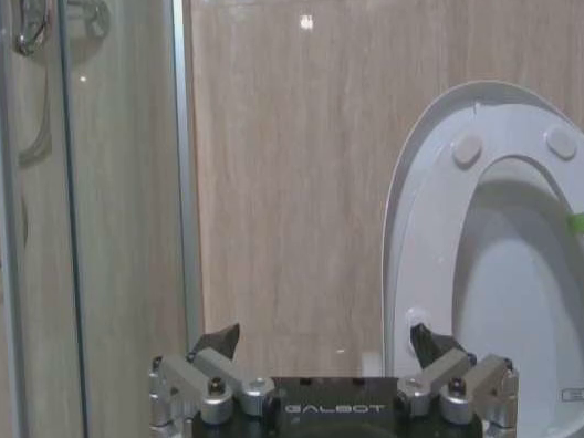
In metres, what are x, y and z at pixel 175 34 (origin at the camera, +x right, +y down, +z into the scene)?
(-0.267, -0.317, 0.842)

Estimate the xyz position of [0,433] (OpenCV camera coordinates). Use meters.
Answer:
(-0.724, 0.400, 0.931)

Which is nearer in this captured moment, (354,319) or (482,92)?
(482,92)

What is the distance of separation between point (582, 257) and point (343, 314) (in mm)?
487

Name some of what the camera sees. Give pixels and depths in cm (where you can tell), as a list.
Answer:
- raised seat (530, 264): 55.2 cm
- glass shower wall (76, 208)

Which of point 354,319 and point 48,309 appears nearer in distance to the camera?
point 48,309

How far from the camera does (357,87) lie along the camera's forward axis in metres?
0.839

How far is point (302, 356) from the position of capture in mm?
878

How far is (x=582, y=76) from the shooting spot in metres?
0.786

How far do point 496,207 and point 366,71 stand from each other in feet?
1.304

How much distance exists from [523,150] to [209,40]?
709 mm

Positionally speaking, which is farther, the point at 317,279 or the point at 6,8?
the point at 317,279

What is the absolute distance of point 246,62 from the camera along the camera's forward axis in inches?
34.42

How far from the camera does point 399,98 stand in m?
0.829

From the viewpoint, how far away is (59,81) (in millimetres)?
514

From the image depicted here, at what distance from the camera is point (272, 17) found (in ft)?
2.841

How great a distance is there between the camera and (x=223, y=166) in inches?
34.86

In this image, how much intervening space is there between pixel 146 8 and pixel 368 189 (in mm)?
592
